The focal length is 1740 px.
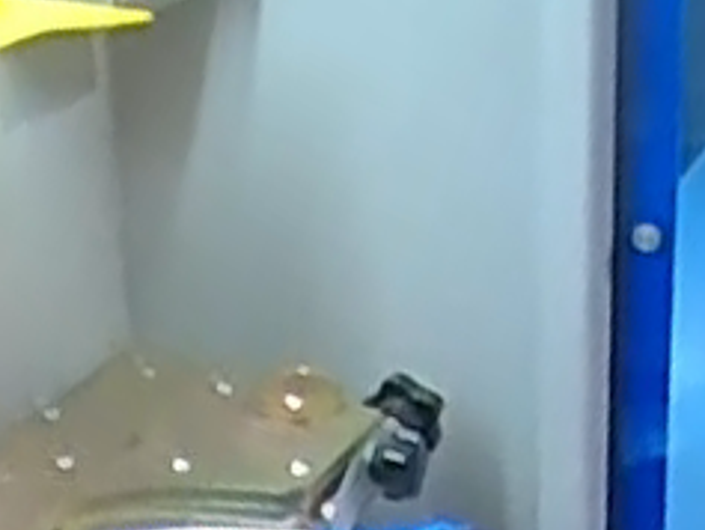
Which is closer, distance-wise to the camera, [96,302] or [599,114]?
[599,114]

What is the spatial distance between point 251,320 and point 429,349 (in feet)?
0.321

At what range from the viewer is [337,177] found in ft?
2.913

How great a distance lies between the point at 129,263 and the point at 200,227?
44mm

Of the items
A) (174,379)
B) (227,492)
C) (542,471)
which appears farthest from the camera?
(542,471)

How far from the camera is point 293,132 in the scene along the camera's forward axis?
884mm

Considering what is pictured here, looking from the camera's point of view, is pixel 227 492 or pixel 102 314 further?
pixel 102 314

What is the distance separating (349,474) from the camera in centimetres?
72.9

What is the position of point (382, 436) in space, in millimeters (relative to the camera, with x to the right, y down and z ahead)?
(12, 72, 738)

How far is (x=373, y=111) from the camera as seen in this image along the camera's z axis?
854 millimetres

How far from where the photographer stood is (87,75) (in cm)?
84.1

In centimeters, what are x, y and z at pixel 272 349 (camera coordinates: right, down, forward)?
(-4.4, 4.7, 95.7)

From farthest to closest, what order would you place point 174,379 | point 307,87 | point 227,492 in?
1. point 307,87
2. point 174,379
3. point 227,492

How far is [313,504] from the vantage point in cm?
69.3

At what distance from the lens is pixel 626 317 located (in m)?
0.900

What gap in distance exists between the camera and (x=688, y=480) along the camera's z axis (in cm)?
82.4

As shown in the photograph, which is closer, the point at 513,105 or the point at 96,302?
the point at 513,105

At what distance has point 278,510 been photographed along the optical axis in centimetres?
69.4

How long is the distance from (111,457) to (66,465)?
19 millimetres

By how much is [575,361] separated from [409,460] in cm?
20.4

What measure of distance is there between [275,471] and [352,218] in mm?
227

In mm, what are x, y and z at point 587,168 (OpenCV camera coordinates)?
(108, -45, 822)

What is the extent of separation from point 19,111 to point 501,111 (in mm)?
229
